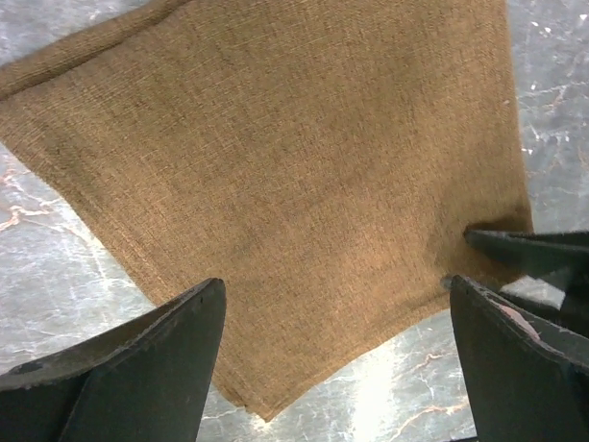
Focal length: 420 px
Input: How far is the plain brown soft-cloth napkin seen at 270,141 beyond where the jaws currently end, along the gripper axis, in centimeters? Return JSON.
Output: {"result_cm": 9.0}
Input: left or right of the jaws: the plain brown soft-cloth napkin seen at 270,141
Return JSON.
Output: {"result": "left"}
